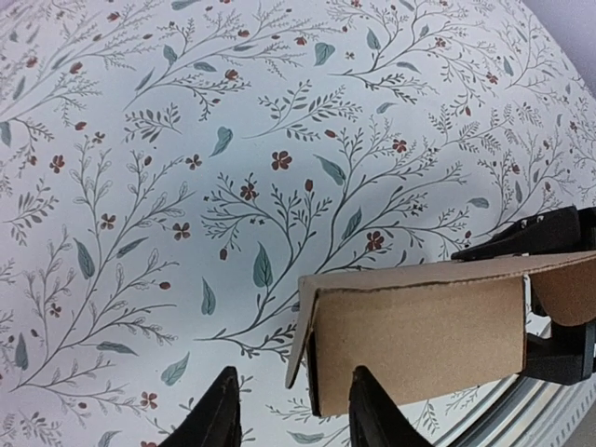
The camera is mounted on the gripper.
> Checking: how far is point (53, 408) from my camera right now?
A) 27.3 centimetres
B) 11.6 centimetres
C) 17.8 centimetres
C) 17.8 centimetres
> Along the viewing direction, how far away is point (472, 148)?
A) 27.3 centimetres
B) 39.6 centimetres
A) 27.3 centimetres
> Camera distance of point (271, 284)?
A) 22.5 centimetres
B) 12.4 centimetres
A) 22.5 centimetres
> Quick check: how far is point (264, 174) from point (472, 148)?
A) 10.8 centimetres
B) 20.4 centimetres
C) 5.8 centimetres
B) 20.4 centimetres
> So how far away from us is point (406, 366) in this picture?
A) 19.5 centimetres
B) 32.2 centimetres
C) 11.8 centimetres
D) 7.1 centimetres
C) 11.8 centimetres
> Check whether the distance from the camera to point (264, 174) is below 15 centimetres.
A) No
B) Yes
A) No
> what depth is point (371, 332) at
A) 6.5 centimetres
B) 11.9 centimetres
B) 11.9 centimetres
